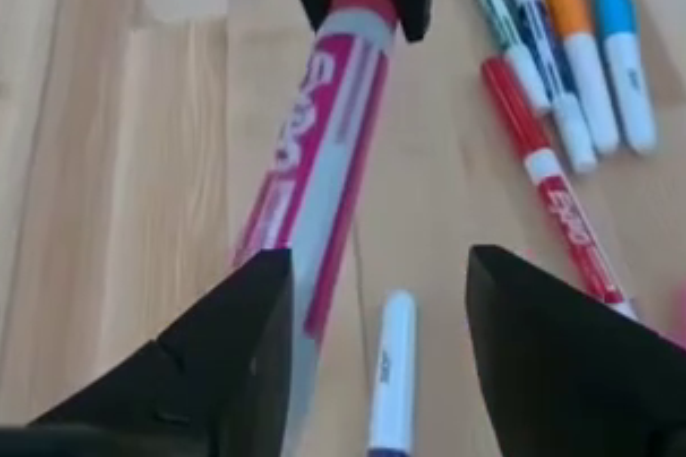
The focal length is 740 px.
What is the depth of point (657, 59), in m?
0.289
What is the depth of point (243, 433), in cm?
6.8
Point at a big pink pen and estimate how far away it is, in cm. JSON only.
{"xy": [320, 161], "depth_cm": 12.9}
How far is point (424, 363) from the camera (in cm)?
22.9
